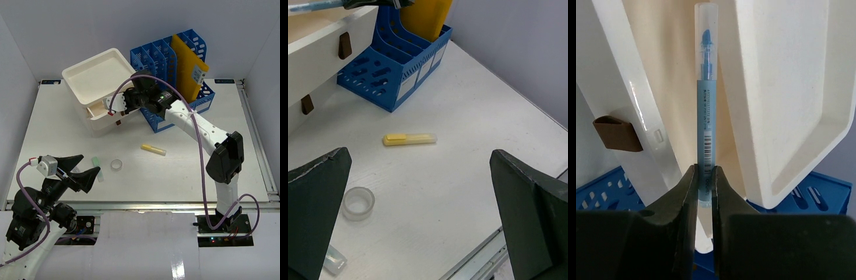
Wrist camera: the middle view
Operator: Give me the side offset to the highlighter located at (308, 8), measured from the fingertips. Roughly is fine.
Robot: For the highlighter located at (308, 8): 15 centimetres left.
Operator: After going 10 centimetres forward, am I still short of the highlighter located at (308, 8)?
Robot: yes
